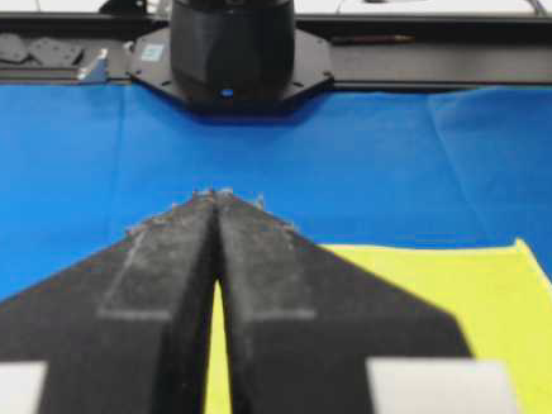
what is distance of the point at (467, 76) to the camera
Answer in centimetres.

92

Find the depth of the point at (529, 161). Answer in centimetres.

77

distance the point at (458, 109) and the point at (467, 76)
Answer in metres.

0.08

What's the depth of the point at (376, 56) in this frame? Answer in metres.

0.96

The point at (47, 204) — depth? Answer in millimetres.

677

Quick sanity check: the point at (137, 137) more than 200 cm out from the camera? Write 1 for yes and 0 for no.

0

